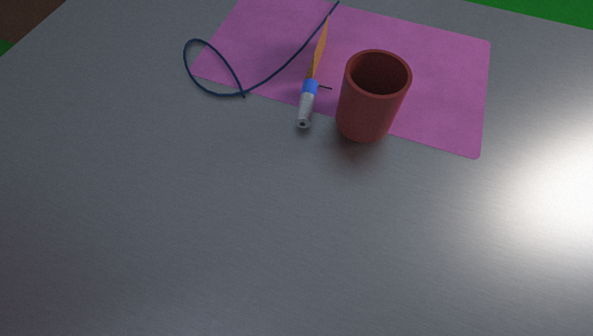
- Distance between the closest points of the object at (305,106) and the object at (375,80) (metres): 0.03
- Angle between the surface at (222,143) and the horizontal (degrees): 0
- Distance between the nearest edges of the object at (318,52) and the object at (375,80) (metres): 0.06
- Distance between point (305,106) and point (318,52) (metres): 0.09
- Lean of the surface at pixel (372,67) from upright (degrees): 0
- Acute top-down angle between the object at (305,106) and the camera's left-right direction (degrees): 80
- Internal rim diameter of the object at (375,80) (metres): 0.06
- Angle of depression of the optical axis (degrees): 62
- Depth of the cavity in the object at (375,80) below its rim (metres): 0.08
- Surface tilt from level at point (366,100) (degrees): 90
